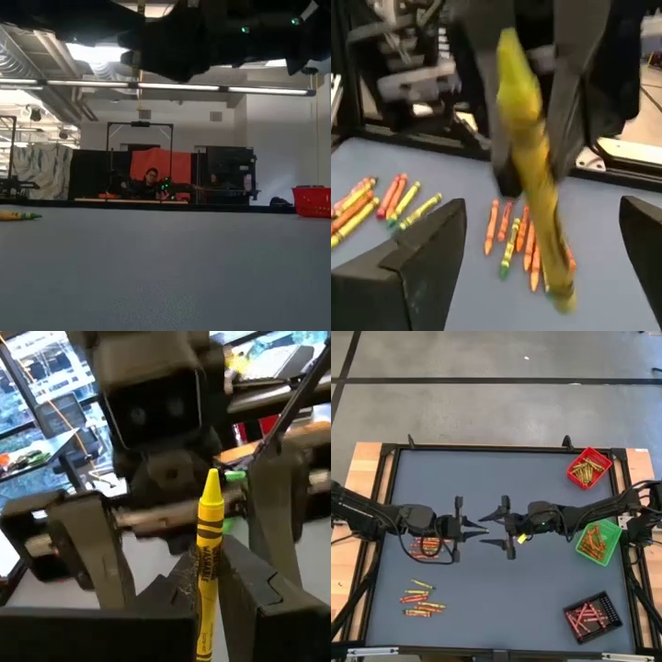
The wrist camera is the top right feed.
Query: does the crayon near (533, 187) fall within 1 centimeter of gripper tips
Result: nope
